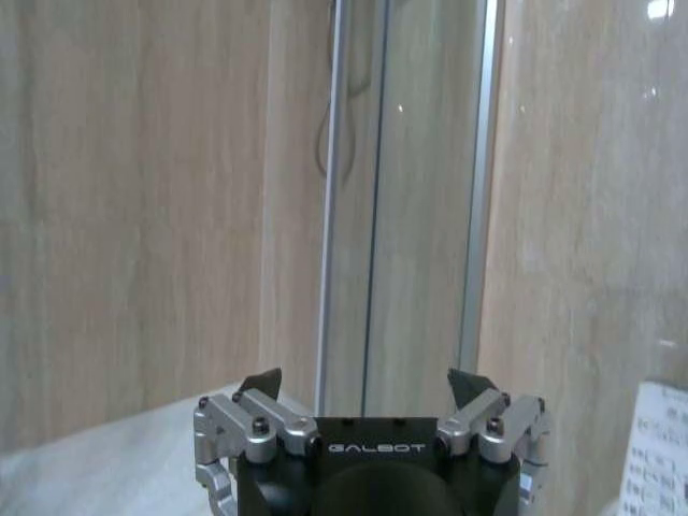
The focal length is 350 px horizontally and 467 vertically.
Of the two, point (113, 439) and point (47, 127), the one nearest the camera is point (47, 127).
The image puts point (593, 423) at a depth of 26.6 in.
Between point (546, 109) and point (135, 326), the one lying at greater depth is point (135, 326).
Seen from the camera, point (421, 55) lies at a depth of 36.1 in.
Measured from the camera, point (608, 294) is 25.9 in away.
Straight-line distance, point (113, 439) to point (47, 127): 26.4 in.
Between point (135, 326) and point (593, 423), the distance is 47.6 in.
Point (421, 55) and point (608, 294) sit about 23.7 in from each other.
